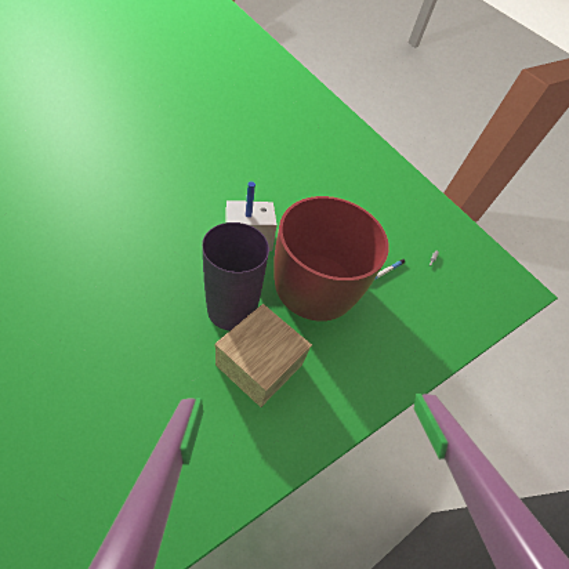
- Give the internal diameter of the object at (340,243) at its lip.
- 13 cm
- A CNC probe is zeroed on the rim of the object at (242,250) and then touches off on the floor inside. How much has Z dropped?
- 12 cm
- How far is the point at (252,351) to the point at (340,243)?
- 23 cm
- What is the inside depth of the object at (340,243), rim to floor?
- 10 cm
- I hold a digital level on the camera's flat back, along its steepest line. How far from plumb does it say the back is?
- 53 degrees
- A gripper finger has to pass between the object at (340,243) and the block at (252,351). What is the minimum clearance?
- 4 cm
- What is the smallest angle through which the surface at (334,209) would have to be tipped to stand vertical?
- 0 degrees
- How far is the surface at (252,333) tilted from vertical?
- 90 degrees
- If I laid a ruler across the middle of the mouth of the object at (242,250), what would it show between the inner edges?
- 7 cm
